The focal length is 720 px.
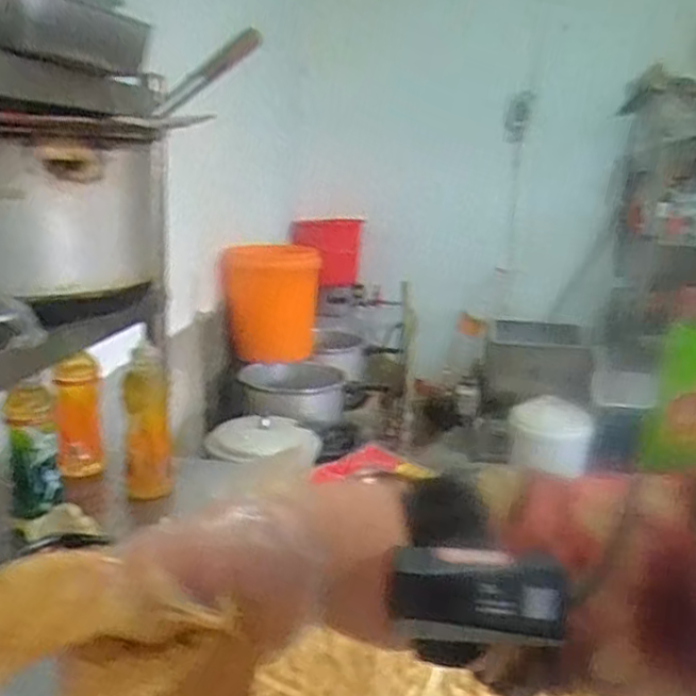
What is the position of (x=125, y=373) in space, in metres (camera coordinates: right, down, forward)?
(-0.319, 0.036, 1.038)

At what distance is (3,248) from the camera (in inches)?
30.25

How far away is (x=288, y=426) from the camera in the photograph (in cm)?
196.3

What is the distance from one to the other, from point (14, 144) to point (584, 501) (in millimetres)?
641

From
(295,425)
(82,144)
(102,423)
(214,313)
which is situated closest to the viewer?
(82,144)

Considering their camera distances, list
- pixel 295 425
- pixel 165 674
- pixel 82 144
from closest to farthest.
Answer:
pixel 165 674 → pixel 82 144 → pixel 295 425

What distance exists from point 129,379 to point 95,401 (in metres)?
0.126

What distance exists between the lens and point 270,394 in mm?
2221

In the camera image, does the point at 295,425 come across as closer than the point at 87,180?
No

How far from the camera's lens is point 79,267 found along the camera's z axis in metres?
0.828

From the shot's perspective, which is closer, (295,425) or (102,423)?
(102,423)

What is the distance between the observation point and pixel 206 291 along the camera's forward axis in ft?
7.215

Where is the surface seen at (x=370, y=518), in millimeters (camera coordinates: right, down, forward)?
(10, 74, 313)

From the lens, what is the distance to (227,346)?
90.01 inches

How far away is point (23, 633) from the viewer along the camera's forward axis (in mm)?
235

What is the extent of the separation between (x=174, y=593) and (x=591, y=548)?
17.1 cm

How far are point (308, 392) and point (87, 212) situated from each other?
1.494 metres

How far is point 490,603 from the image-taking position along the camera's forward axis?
271mm

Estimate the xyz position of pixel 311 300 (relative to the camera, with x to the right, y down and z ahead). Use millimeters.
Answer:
(-118, -153, 2336)

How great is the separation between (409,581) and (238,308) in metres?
2.091

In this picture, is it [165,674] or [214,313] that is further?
[214,313]

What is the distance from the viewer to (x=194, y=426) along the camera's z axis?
2.117 metres

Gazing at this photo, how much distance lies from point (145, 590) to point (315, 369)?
83.14 inches
